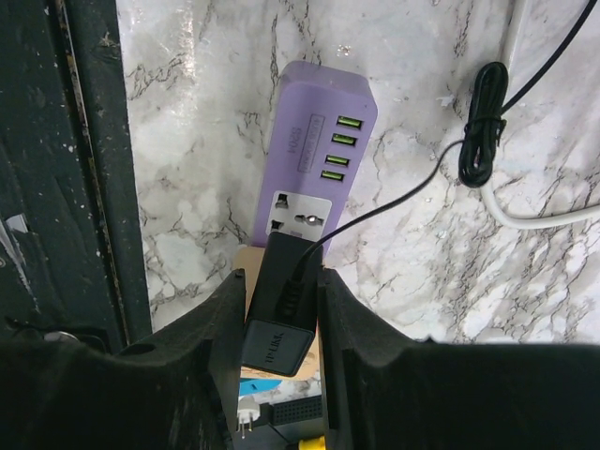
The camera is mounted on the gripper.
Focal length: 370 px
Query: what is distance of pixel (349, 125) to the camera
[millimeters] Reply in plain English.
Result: The estimated depth of pixel (349, 125) from the camera is 183 mm.
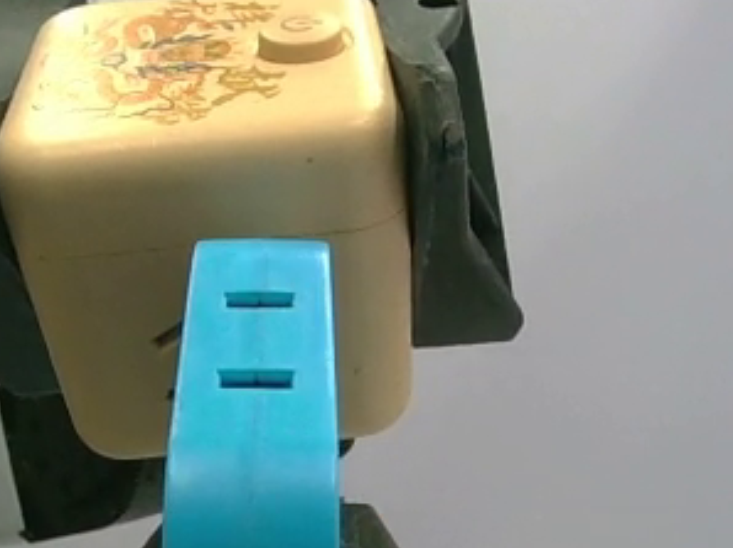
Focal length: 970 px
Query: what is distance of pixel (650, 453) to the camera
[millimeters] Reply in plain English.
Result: The estimated depth of pixel (650, 453) from the camera is 748 mm.
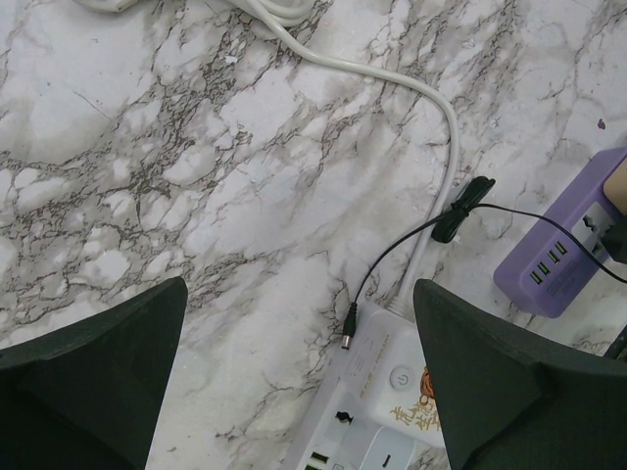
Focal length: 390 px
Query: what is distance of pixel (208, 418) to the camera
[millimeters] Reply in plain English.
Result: The estimated depth of pixel (208, 418) from the camera is 281 mm.
